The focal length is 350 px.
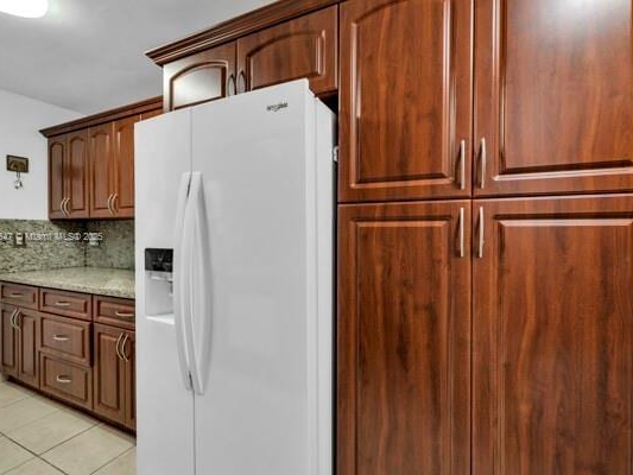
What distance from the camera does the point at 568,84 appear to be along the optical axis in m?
0.96

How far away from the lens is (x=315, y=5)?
4.41 ft

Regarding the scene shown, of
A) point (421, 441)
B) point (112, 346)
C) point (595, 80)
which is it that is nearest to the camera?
point (595, 80)

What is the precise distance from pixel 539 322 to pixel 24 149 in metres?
3.89

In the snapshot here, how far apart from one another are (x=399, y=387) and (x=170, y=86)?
5.63 ft

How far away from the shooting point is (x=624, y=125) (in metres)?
0.90

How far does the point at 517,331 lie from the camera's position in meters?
1.03

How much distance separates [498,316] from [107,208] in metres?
2.80

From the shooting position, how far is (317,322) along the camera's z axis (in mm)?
1196

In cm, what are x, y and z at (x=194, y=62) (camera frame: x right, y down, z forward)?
(-58, -83, 168)

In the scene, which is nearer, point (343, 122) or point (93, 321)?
point (343, 122)

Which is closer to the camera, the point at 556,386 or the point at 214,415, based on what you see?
the point at 556,386

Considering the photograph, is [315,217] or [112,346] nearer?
[315,217]

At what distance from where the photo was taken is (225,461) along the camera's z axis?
1.28m

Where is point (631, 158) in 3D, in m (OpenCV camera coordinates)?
(0.81, -0.20, 0.89)

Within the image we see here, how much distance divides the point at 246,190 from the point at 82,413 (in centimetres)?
234

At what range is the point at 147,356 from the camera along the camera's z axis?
58.8 inches

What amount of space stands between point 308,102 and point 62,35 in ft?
6.31

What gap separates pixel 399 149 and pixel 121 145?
2332 millimetres

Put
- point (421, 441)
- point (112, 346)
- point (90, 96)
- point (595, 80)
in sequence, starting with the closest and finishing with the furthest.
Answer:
point (595, 80) → point (421, 441) → point (112, 346) → point (90, 96)

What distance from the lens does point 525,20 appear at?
101cm

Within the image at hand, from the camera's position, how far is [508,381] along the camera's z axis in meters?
1.04

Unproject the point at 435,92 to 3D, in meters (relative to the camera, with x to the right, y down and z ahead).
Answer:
(0.38, -0.46, 1.12)
